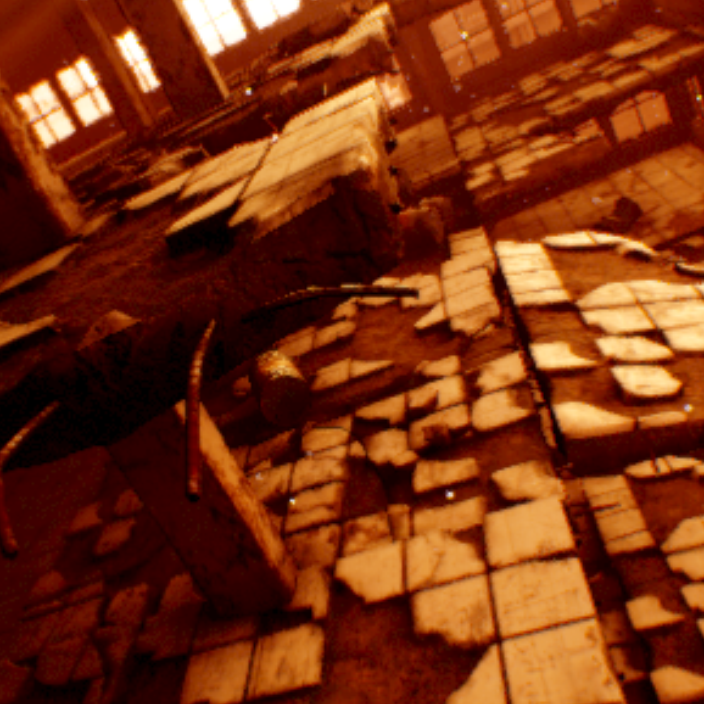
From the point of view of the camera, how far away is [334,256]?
252 cm

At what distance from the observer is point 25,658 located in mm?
6492

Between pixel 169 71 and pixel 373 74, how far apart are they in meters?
3.13

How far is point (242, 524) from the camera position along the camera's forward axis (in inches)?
211

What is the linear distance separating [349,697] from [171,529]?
1.64 metres

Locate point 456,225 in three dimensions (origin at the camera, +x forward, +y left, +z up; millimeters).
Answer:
(12403, -1564, 1984)

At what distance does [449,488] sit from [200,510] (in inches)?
77.6

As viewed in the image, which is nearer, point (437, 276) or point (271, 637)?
point (271, 637)

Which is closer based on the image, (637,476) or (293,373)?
(293,373)

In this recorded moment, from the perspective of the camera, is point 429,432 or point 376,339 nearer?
point 429,432

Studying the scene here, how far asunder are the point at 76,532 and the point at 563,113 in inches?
421

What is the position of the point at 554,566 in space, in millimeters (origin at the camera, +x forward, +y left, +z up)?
(4938, -1195, -1299)

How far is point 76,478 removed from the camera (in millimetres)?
9360

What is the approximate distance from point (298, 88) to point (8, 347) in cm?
482

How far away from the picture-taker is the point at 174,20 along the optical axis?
853 cm

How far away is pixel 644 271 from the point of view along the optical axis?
870 cm

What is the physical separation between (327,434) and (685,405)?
3.09 meters

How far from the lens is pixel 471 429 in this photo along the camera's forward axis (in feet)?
21.9

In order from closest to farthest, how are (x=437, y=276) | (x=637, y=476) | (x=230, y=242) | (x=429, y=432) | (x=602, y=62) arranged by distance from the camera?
(x=230, y=242)
(x=429, y=432)
(x=437, y=276)
(x=637, y=476)
(x=602, y=62)

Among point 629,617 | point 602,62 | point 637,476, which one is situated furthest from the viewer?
point 602,62

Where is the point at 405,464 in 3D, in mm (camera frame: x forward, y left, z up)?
(6414, -398, -902)

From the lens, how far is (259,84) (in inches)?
345

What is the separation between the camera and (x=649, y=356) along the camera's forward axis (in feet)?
22.8
